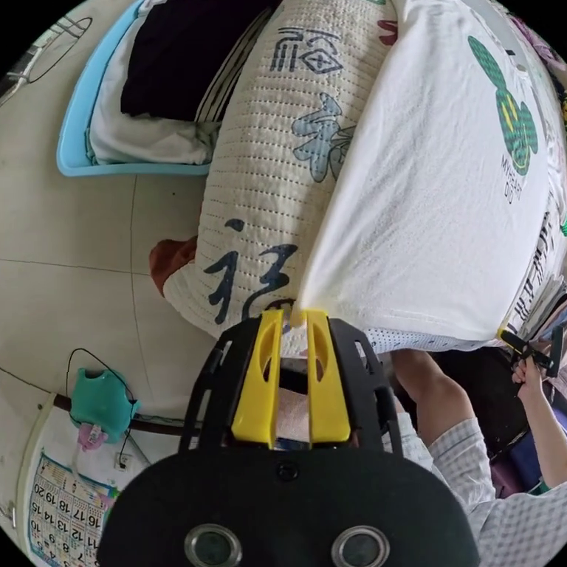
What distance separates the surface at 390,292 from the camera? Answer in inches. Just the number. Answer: 6.8
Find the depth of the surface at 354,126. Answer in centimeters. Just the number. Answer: 12.6
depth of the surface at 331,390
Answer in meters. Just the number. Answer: 0.069
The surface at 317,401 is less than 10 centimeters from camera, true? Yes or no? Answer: yes
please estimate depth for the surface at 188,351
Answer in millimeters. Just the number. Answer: 689
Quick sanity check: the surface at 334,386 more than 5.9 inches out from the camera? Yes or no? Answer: no
